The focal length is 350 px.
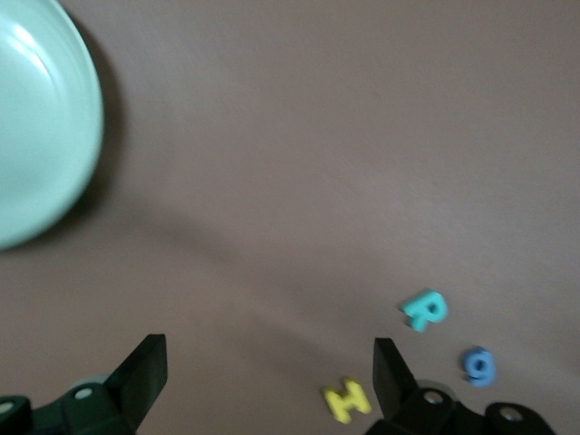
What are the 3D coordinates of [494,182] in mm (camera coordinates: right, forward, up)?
(177, 306, 34)

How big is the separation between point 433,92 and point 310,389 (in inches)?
10.90

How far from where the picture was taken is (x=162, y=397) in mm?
298

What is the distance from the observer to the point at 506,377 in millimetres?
335

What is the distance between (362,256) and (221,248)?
11.9 centimetres

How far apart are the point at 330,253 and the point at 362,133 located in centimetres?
10.2

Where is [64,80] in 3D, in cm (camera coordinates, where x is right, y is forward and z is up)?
(-16.4, 25.0, 10.2)

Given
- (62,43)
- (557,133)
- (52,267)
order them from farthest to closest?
(557,133) > (52,267) > (62,43)

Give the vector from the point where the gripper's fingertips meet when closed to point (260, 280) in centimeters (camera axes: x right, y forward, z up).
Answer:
(-1.7, 13.0, 1.3)

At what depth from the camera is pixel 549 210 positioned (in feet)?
1.03

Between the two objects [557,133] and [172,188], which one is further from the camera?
[557,133]

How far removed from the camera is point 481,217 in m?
0.31

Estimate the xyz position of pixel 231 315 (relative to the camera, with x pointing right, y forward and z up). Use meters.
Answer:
(-0.051, 0.295, -0.079)

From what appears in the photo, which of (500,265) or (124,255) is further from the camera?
(500,265)

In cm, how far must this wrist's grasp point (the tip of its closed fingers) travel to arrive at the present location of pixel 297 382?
16.8

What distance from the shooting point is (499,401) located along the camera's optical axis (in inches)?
13.65

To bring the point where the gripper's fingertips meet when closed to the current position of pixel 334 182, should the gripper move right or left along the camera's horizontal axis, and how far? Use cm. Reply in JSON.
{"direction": "right", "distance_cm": 4.5}

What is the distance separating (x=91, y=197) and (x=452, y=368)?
0.35 metres

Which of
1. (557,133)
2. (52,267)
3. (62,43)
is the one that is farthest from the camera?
(557,133)

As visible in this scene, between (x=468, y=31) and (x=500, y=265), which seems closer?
(x=468, y=31)

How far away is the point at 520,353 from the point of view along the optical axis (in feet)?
1.09

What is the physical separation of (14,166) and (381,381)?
11.28 inches

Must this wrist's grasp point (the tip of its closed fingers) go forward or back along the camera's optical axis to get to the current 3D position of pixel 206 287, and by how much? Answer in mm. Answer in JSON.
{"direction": "forward", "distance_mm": 125}

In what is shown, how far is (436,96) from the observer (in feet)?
0.95

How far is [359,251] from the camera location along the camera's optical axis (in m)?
0.30

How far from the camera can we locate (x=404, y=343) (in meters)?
0.32

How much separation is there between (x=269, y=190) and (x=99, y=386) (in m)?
0.20
